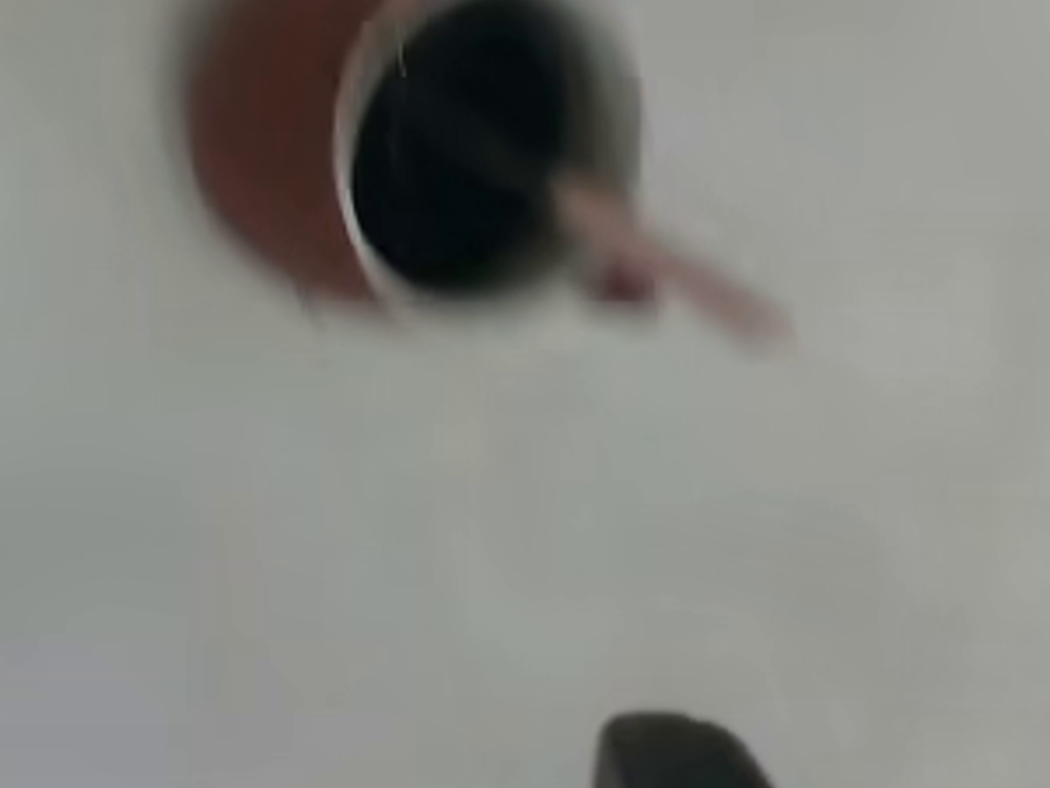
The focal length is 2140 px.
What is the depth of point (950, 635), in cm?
69.5
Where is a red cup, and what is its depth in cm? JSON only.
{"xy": [351, 8], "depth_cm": 50.9}
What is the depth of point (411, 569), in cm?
61.4
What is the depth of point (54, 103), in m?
0.55
